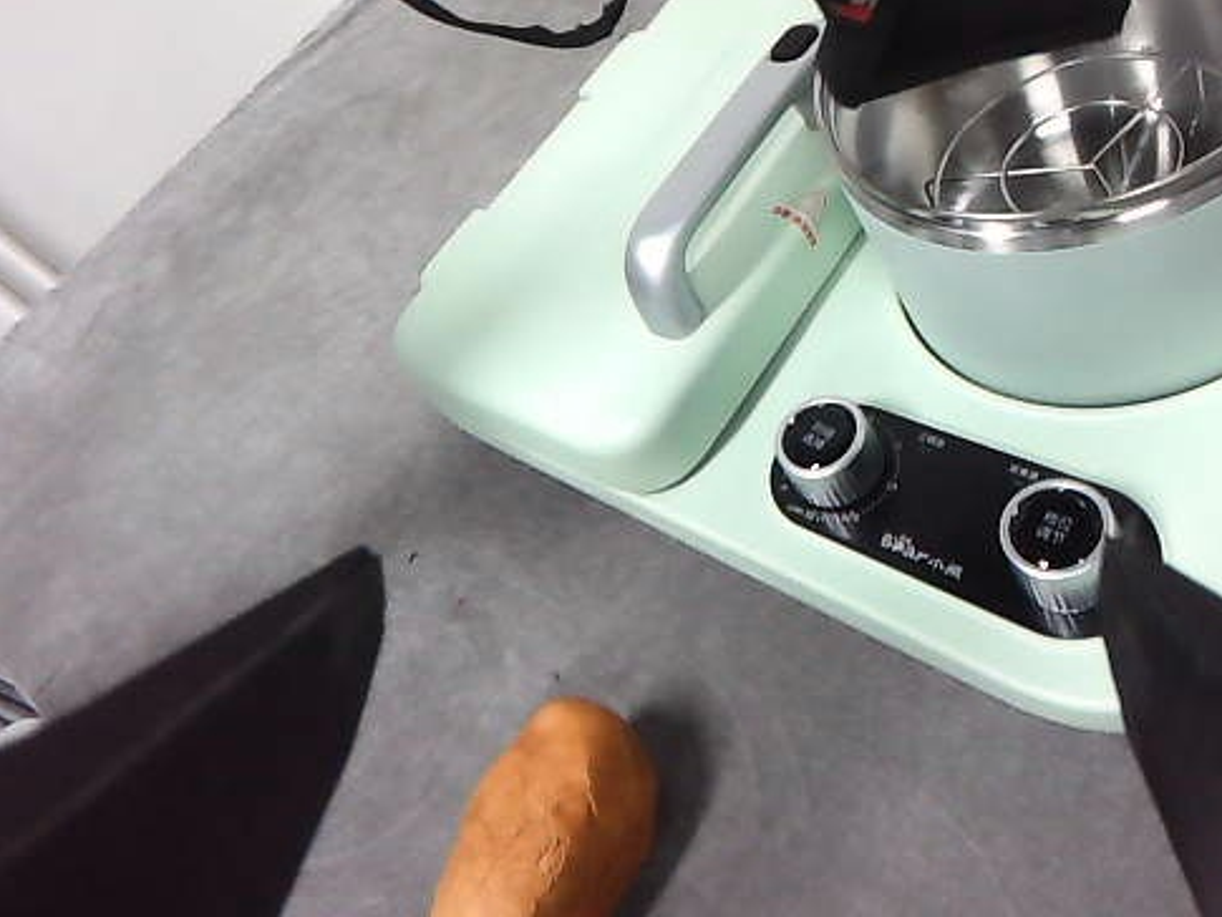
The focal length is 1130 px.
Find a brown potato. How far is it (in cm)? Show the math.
Pixel: (550, 817)
Edges: (474, 794), (646, 860)
Apparent size = sqrt((646 - 474)^2 + (860 - 794)^2) = 184 px
Actual size: about 6.1 cm
Depth = focal length * actual size / apparent size = 1130 * 6.1 / 184 = 37.5 cm
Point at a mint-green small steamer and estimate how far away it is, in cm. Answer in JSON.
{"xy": [1124, 275], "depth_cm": 31.5}
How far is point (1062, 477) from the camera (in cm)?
35.2
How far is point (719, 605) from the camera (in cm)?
44.3
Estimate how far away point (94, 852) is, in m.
0.076
